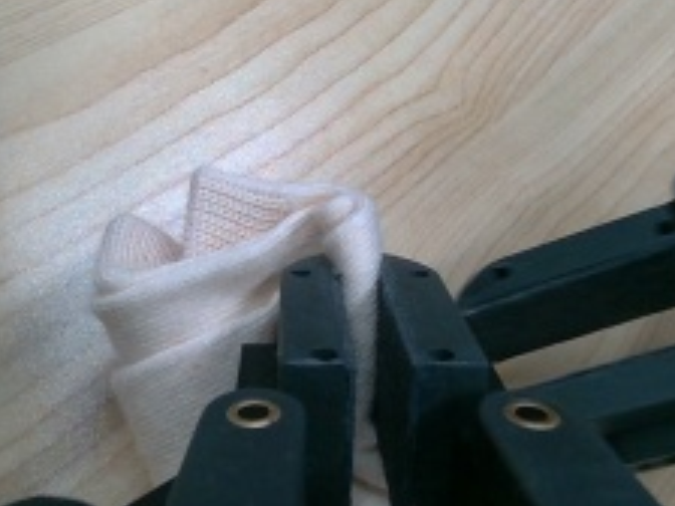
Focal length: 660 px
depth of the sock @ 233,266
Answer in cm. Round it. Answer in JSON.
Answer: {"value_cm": 9}
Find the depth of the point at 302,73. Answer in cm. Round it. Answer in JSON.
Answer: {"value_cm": 17}
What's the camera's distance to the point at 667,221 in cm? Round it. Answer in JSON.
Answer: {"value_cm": 12}
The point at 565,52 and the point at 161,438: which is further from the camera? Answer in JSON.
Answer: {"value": "point at 565,52"}
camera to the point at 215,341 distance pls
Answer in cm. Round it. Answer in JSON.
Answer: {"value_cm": 9}
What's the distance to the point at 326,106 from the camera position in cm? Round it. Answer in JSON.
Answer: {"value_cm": 17}
